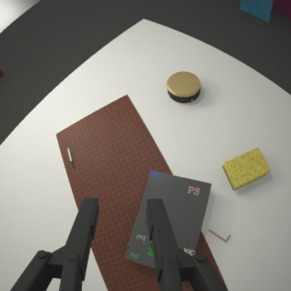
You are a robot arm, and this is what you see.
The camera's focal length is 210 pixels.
From where this photo was taken, how far away is the book at (180, 212) in cm? Roughly is fine.

37 centimeters.

Give me the range from the camera to the can at (183, 87). (Unit: cm) Roughly is fine.

49 centimeters.

How much distance lies between the hex key at (220, 237) and the can at (183, 87), point to point in cm? Roughly is fine.

35 centimeters.

Which object lies further away from the lens, the spot at pixel (230, 205) or the plug at (70, 157)?

The plug at (70, 157).

What's the depth to the hex key at (220, 237) in cm? Roughly is fine.

36 centimeters.

